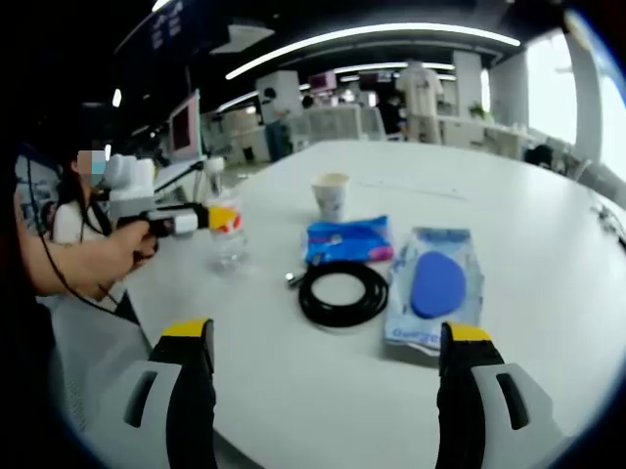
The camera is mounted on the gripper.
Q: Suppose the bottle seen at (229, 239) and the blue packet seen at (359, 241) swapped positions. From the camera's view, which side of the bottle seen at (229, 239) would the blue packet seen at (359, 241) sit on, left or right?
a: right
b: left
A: b
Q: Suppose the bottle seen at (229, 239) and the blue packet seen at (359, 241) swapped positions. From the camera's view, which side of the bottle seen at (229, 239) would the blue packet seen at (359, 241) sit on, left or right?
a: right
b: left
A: b
